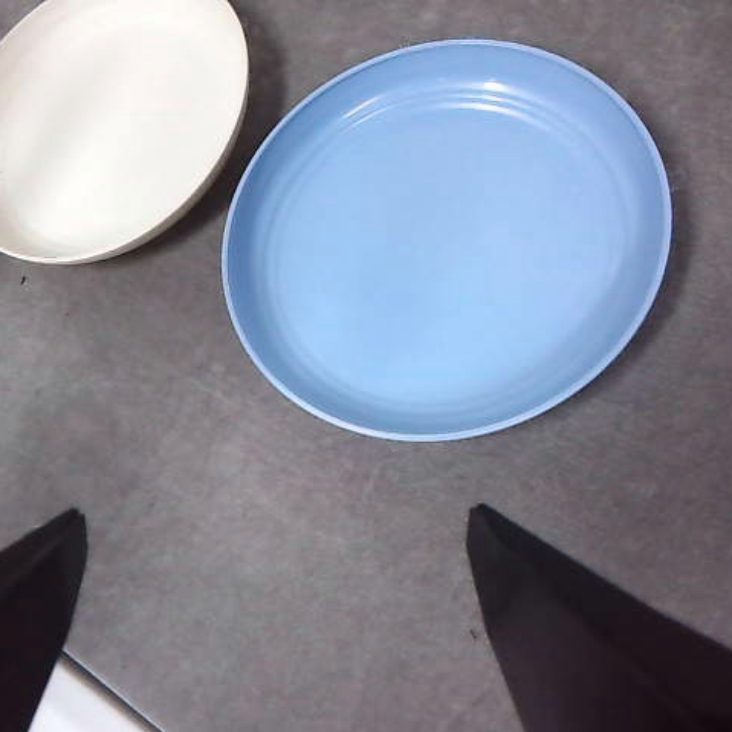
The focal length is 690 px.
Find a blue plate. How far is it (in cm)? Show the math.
Location: (448, 236)
Opposite edges: (223, 240), (670, 240)
Span in the image = 670 - 223 = 447 px
Physical span ~ 19.8 cm
Depth = focal length * physical span / span in the image = 690 * 19.8 / 447 = 30.6 cm
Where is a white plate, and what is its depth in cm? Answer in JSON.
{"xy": [98, 124], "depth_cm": 42.3}
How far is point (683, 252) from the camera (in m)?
0.302
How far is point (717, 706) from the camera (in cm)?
6.6
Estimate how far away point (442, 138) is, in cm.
34.9
